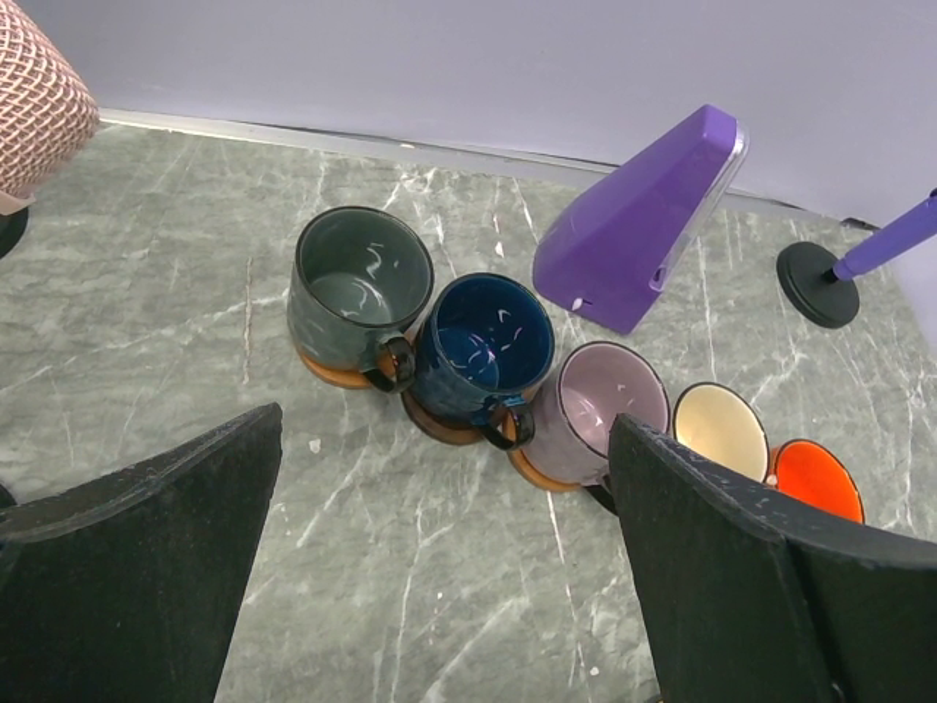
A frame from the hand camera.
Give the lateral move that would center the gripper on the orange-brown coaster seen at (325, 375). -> Left 3.9 inches.
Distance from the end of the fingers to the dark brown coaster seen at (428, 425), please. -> 11.4 inches.
